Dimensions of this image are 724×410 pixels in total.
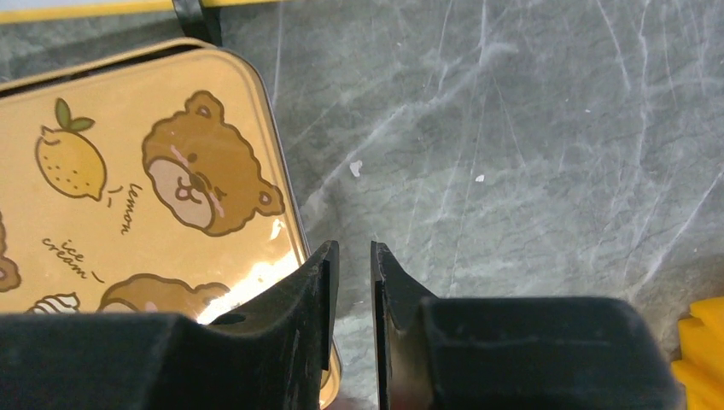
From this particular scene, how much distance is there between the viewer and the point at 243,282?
168 mm

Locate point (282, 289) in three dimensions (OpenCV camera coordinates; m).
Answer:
(-0.023, 0.022, 0.097)

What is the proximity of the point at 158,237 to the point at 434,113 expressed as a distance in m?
0.16

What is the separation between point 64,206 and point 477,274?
0.730 ft

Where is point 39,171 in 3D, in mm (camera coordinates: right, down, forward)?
(-140, -14, 156)

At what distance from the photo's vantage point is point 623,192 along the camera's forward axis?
23.1 cm

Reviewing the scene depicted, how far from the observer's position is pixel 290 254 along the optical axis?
161 mm

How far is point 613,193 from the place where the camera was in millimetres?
231

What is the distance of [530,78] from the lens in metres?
0.22

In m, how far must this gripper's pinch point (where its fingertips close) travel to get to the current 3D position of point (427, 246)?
0.10

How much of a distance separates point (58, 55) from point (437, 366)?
27.8 centimetres

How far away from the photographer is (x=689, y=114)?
22.3cm

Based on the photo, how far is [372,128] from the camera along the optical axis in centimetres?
22.2

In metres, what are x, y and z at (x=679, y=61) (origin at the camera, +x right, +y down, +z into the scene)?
(0.185, -0.084, 0.218)

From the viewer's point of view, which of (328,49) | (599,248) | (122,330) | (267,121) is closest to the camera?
(122,330)

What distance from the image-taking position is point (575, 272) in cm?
23.9

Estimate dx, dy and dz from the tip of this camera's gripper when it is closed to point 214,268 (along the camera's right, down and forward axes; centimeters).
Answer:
(-6.5, 1.1, 2.0)

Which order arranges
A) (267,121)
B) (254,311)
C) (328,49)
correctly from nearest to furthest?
(254,311)
(267,121)
(328,49)

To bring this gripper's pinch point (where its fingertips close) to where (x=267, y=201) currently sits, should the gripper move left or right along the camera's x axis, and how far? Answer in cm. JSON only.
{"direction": "left", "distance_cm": 3.7}

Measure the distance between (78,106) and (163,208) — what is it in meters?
0.05

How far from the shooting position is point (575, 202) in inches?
9.12

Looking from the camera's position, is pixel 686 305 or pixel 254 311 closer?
pixel 254 311

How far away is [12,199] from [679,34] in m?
0.35

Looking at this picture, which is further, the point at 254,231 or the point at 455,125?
the point at 455,125

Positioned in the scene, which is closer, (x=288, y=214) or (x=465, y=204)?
(x=288, y=214)

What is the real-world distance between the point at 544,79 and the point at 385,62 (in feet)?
0.31

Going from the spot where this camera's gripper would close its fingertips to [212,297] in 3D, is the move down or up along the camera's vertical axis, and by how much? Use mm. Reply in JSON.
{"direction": "down", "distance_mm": 26}
